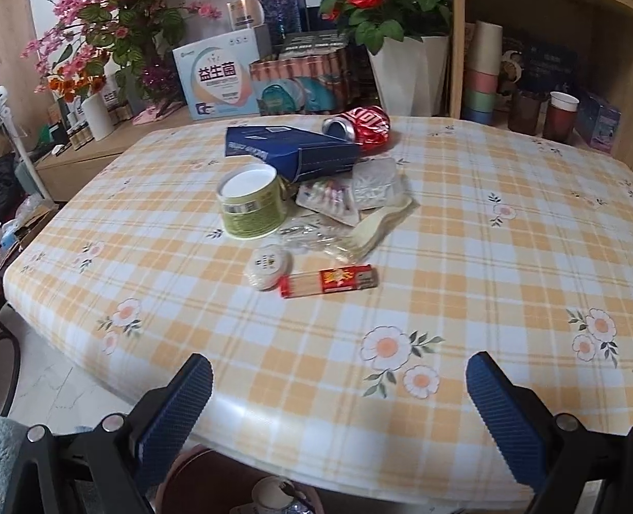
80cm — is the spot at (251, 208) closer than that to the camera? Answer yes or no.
yes

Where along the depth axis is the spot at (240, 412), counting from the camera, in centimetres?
about 21.2cm

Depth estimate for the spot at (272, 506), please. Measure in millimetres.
about 486mm

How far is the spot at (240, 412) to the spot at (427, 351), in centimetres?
about 15.0cm

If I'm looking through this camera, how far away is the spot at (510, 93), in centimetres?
about 59.5cm

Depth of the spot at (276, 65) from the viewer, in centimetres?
about 58.2cm

